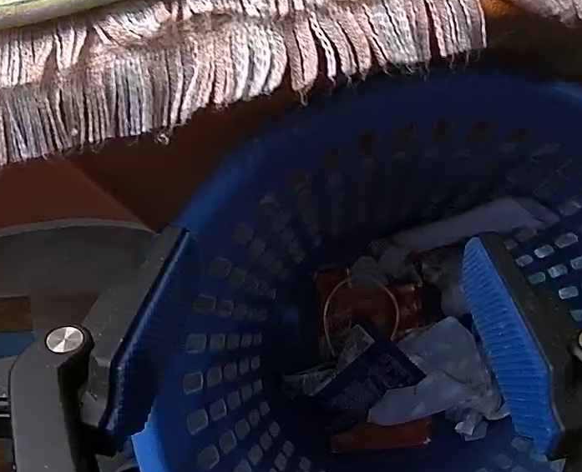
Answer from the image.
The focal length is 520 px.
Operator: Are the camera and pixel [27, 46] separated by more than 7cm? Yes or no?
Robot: yes
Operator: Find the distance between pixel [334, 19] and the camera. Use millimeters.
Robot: 135mm
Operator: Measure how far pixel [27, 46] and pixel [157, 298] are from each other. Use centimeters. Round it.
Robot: 10cm
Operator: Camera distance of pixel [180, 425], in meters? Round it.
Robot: 0.19m
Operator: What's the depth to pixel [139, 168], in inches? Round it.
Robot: 8in
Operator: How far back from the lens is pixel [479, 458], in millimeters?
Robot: 344mm
